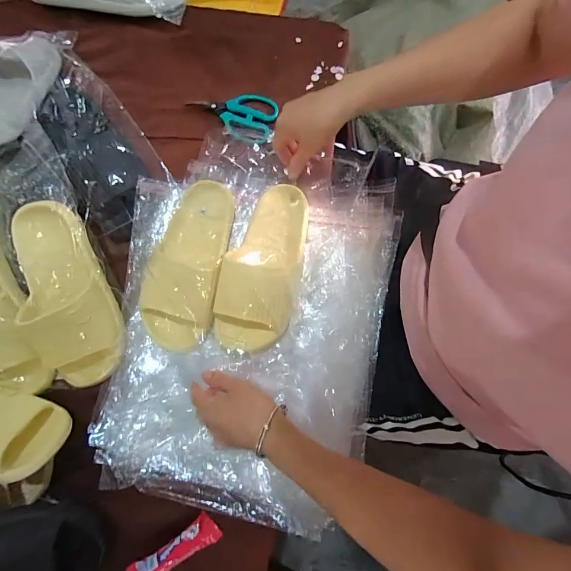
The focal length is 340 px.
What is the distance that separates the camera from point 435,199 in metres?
0.444

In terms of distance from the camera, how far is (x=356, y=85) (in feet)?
1.170

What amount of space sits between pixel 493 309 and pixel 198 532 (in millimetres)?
440

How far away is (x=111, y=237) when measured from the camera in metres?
0.525

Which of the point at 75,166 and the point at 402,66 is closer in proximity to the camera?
the point at 402,66

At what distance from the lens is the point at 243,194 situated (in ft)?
1.694

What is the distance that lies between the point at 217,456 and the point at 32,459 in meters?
0.213

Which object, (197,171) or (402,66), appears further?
(197,171)

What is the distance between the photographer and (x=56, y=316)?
1.405ft

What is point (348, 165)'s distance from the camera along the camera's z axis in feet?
1.583

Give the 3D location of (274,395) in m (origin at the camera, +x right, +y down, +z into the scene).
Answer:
(-0.014, 0.147, 0.460)

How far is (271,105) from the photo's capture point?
54.7cm

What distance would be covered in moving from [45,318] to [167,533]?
0.316 meters

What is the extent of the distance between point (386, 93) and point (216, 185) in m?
0.270

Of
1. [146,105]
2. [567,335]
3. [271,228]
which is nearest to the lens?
[567,335]

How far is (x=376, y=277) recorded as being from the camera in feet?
1.418

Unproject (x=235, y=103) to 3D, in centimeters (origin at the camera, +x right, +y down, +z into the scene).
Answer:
(-8.2, -29.8, 54.5)

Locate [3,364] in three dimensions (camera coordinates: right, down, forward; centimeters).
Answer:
(-37.6, 10.5, 45.4)

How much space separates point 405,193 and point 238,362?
1.087 feet

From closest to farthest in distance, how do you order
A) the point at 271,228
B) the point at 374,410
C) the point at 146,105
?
the point at 374,410 < the point at 271,228 < the point at 146,105

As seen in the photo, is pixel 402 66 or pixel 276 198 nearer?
pixel 402 66

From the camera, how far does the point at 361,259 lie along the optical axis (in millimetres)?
440

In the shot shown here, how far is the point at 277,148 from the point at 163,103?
0.264m
